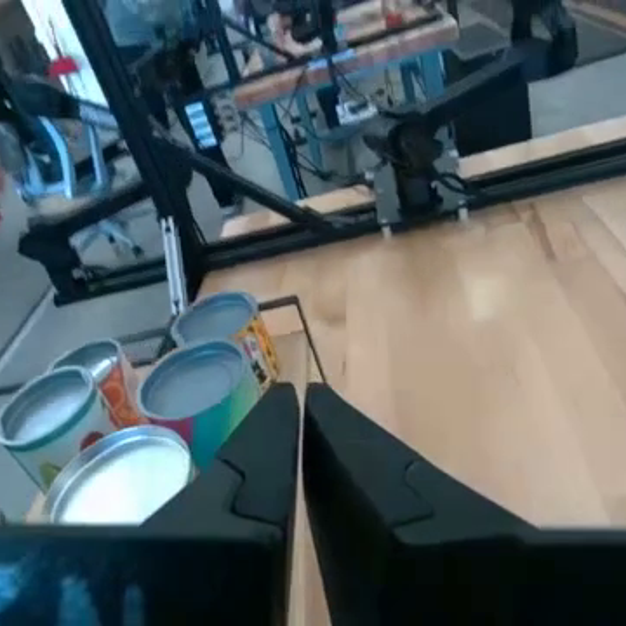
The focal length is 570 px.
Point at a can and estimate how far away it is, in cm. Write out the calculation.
Position in the image: (53, 419)
Edge pixels: (14, 455), (94, 386)
Apparent span = √((94 − 14)² + (455 − 386)²) = 106 px
Actual span ≈ 5.9 cm
Depth = focal length × actual span ÷ apparent span = 570 × 5.9 ÷ 106 = 31.7 cm
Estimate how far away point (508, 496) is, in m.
0.430
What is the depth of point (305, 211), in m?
0.868
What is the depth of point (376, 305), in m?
0.683
